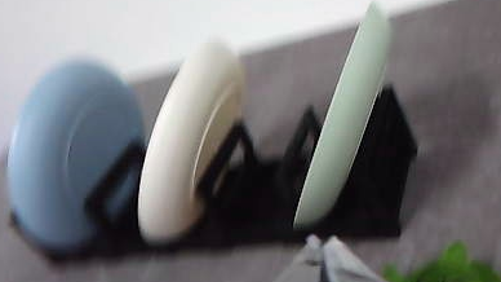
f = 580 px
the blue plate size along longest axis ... 173 millimeters
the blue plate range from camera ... 536 millimeters
